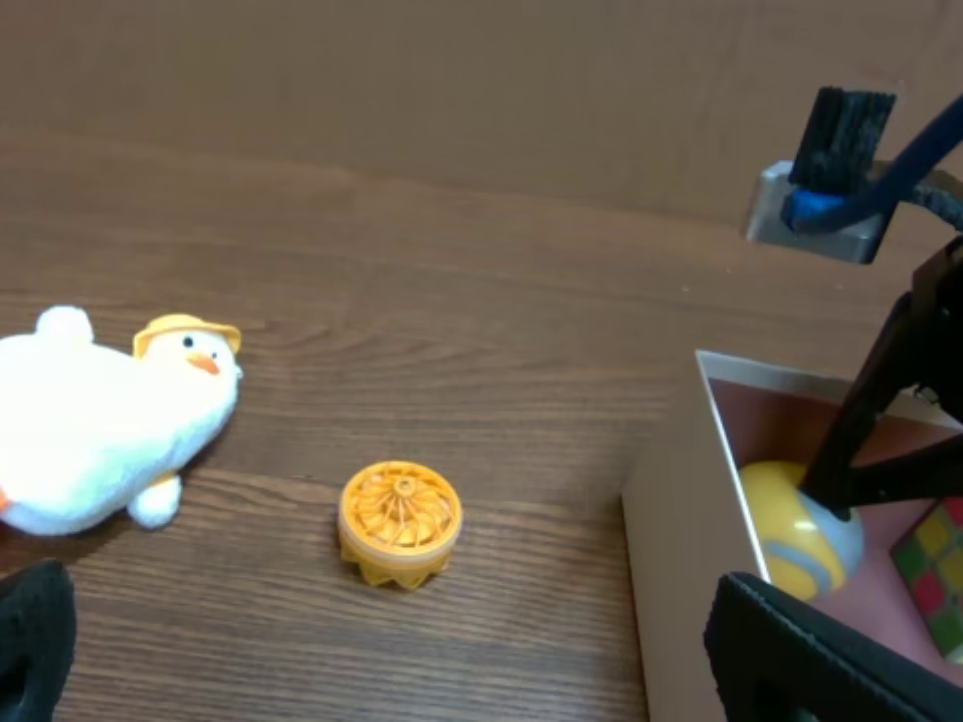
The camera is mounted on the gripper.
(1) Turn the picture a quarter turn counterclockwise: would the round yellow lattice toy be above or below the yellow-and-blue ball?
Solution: Below
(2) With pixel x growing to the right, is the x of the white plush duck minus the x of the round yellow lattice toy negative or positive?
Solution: Negative
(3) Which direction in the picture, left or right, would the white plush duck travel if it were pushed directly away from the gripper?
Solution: Left
